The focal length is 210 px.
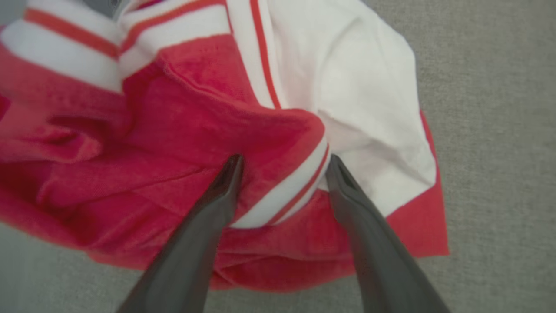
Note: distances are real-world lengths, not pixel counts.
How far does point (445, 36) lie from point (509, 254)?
12.4 centimetres

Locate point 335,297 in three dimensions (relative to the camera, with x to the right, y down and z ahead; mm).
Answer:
(28, 71, 99)

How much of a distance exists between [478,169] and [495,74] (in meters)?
0.059

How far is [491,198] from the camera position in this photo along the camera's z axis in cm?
10.1

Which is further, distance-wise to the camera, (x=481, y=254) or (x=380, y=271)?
(x=481, y=254)

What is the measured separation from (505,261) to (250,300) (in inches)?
4.90

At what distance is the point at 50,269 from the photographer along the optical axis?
0.125 meters

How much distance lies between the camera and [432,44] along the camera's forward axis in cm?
12.5

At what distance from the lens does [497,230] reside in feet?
0.319

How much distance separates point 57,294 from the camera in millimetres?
120

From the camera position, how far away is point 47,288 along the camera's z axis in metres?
0.123

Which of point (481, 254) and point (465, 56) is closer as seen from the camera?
point (481, 254)

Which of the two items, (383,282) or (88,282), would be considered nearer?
(383,282)

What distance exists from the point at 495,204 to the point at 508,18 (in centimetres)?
12.3

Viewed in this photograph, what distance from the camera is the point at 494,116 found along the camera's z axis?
0.110 meters

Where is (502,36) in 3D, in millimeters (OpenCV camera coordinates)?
(140, -70, 122)

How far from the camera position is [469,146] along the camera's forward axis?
10.8cm

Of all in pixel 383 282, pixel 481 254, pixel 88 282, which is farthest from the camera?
pixel 88 282

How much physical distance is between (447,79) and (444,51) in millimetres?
19

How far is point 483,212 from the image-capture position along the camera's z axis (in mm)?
100

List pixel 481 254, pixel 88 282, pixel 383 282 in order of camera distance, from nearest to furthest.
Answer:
pixel 383 282
pixel 481 254
pixel 88 282

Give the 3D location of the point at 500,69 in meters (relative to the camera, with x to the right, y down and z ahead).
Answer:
(0.131, -0.047, 0.117)

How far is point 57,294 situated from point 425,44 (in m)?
0.272
